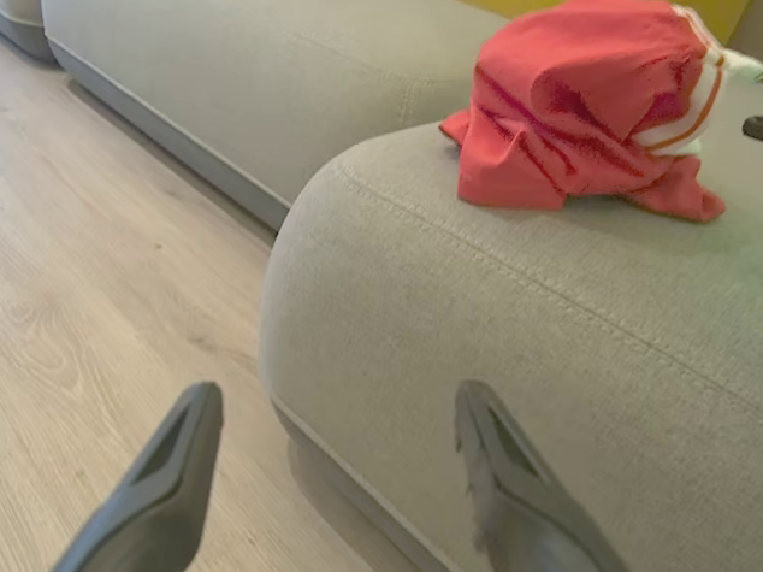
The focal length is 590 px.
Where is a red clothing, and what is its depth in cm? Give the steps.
Location: (596, 86)
Edge pixels: (472, 93), (709, 111)
Span in pixels = √((709 - 472)² + (111 - 93)²) = 238 px
Real span ≈ 14.0 cm
Depth = focal length · real span / span in pixels = 590 · 14.0 / 238 = 34.7 cm
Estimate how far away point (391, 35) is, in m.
0.77
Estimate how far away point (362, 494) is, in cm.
49.6
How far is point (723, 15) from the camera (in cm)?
102.7
